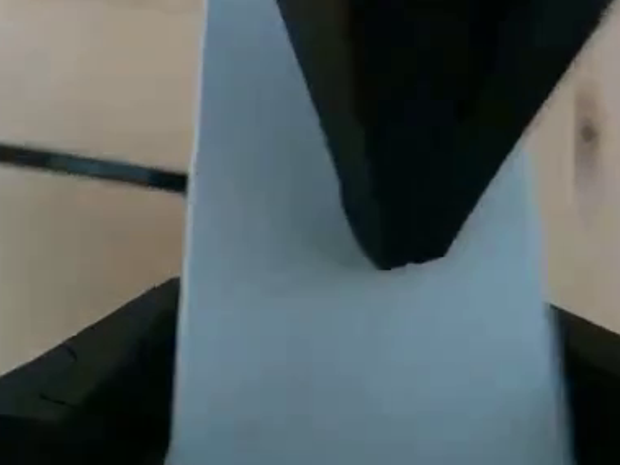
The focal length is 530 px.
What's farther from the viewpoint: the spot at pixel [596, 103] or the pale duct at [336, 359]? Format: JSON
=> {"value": "spot at pixel [596, 103]"}
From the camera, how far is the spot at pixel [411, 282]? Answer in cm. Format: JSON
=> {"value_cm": 7.5}
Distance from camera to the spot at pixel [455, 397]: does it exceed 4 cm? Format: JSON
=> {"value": true}
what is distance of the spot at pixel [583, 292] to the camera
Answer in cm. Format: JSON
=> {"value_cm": 14.3}
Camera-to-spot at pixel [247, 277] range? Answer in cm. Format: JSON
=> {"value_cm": 7.2}
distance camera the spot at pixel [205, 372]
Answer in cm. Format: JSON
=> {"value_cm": 6.8}
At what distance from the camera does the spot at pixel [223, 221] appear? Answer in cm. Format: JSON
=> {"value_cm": 7.4}
